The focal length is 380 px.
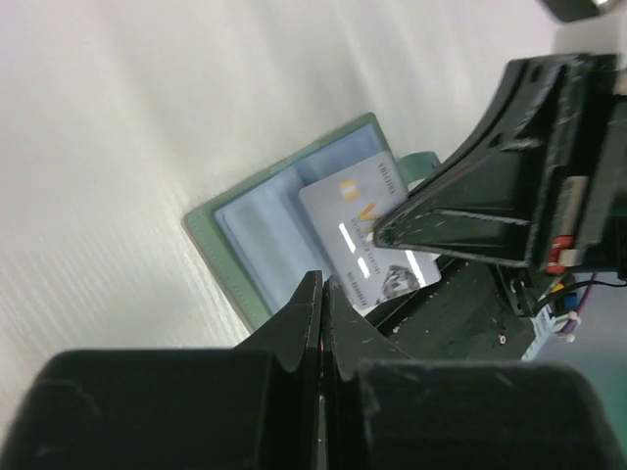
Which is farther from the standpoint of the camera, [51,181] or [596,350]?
[596,350]

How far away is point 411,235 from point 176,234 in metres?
0.126

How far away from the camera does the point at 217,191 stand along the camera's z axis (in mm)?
212

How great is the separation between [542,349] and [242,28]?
1.304ft

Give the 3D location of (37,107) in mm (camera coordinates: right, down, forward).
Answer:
(-125, -57, 169)

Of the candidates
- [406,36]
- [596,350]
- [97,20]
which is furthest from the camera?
[596,350]

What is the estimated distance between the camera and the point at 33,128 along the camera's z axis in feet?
0.548

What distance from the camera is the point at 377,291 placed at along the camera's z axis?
22.9cm

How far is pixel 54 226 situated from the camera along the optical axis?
16.8 cm

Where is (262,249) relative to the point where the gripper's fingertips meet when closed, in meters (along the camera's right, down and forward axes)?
(-0.033, -0.012, 0.068)

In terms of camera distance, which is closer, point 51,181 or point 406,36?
point 51,181

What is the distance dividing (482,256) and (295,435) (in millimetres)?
174

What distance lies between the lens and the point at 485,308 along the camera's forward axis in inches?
13.18

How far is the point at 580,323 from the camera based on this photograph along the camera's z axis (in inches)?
17.52

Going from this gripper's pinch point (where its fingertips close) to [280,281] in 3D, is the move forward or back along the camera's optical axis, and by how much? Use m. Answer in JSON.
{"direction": "forward", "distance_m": 0.072}

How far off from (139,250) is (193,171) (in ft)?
0.164

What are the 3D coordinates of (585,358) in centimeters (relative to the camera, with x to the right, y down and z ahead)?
(31.3, 14.4, 44.4)

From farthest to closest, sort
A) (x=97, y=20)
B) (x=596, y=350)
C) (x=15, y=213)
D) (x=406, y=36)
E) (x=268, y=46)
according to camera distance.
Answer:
(x=596, y=350)
(x=406, y=36)
(x=268, y=46)
(x=97, y=20)
(x=15, y=213)

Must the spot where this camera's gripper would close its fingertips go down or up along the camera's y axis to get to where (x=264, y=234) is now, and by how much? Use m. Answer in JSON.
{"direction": "up", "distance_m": 0.020}

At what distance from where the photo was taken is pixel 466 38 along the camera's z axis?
371 mm

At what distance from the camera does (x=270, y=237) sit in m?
0.220

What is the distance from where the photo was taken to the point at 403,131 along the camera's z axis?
0.994 ft

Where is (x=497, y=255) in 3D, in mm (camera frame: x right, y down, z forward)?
(96, 10, 205)

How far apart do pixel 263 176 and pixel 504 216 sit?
5.32 inches

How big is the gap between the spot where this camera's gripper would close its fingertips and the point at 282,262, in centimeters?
7.6

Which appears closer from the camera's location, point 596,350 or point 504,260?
point 504,260
